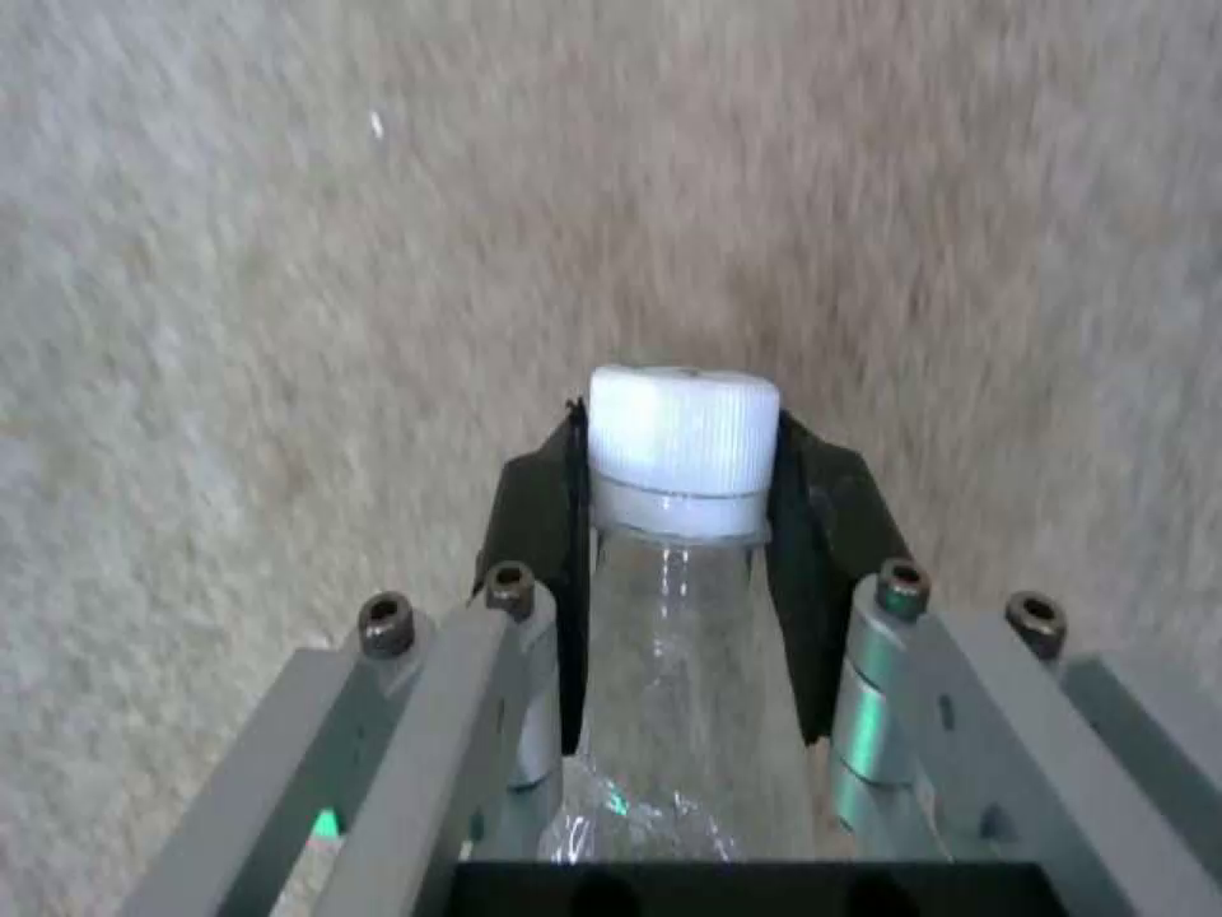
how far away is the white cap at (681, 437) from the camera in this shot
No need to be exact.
11 centimetres
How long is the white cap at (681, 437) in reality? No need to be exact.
3 centimetres
